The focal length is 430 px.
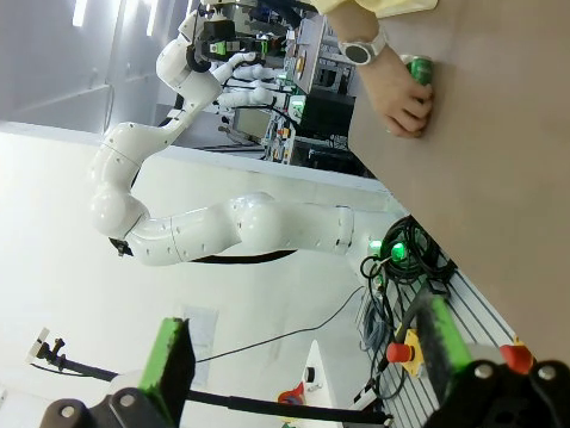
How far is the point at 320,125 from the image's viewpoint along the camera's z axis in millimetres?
2653

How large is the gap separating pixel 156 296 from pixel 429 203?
167.0 cm

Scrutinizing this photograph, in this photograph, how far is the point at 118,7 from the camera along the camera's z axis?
329.7 centimetres

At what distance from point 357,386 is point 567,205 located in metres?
0.86

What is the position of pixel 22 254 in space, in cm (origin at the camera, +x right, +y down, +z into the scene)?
(-132.6, 21.5, 188.5)

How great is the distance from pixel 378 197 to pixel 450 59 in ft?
4.42

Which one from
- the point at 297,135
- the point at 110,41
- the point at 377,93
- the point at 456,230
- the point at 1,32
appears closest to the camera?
the point at 456,230

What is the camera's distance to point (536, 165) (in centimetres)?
38.3

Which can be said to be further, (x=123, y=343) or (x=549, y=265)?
(x=123, y=343)

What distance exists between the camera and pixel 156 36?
447.3cm

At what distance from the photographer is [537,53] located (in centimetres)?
38.6

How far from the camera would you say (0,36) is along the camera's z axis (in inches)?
69.36

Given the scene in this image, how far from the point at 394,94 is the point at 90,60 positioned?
3137 millimetres

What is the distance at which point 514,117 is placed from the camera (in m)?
0.43

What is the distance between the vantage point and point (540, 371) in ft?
0.30

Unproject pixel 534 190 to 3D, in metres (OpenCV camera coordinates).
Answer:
(0.251, -0.022, 0.382)

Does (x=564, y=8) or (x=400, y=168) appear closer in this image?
(x=564, y=8)

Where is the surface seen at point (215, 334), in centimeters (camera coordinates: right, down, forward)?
(-35.4, 60.6, 209.3)

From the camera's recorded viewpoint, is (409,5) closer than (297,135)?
Yes

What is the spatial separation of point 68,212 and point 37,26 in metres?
1.25

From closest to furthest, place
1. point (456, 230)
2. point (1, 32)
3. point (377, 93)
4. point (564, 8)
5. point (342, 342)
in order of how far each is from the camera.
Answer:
point (564, 8) < point (456, 230) < point (377, 93) < point (342, 342) < point (1, 32)

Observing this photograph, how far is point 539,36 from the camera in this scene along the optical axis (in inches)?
14.97

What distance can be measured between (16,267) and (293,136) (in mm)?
1876
